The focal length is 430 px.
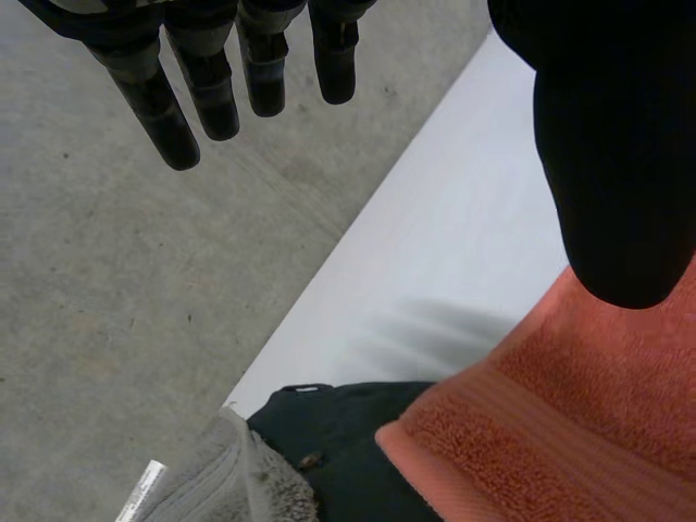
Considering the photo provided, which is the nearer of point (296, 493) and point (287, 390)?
point (296, 493)

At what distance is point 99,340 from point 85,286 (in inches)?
2.57

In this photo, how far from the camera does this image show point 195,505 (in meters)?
0.234

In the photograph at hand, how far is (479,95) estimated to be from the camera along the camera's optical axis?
0.547m

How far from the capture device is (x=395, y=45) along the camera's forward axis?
0.628 meters

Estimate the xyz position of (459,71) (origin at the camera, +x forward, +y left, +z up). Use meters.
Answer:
(0.675, -0.176, 0.308)

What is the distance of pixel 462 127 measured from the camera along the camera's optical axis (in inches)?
20.38

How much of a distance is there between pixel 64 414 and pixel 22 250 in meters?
0.191

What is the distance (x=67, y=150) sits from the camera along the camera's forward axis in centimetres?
46.9

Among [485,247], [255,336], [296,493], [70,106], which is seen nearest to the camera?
[296,493]

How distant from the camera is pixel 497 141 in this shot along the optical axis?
0.420 m

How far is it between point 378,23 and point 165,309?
1.619 ft

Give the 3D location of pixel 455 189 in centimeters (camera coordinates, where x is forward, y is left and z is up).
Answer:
(42.4, -10.5, 7.4)

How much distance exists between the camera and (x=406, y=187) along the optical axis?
53.7 cm

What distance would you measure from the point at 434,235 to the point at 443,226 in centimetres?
1.1

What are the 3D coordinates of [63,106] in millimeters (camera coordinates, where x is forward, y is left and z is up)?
(465, 314, 175)

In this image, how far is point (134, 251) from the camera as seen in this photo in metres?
0.502

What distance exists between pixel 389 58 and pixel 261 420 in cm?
54.1

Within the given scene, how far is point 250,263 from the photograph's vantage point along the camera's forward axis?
0.560m

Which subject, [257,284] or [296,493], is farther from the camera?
[257,284]

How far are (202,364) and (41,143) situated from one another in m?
0.310

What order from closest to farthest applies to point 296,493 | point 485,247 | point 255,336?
point 296,493 → point 485,247 → point 255,336

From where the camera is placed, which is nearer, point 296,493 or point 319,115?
point 296,493
